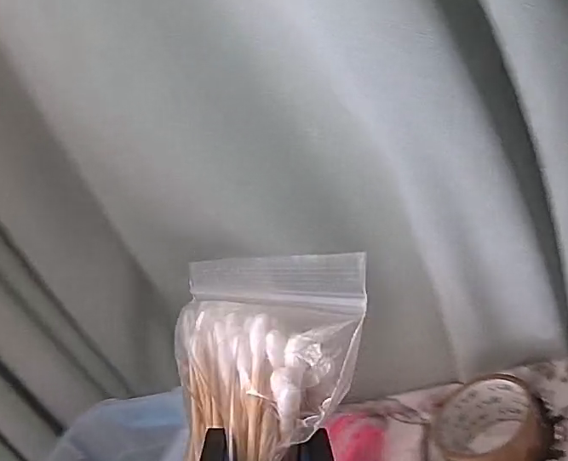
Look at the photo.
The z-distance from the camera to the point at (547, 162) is 12.3 inches.
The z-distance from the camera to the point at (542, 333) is 15.5 inches.
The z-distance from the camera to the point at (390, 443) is 18.1 inches.
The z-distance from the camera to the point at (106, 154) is 16.9 inches.
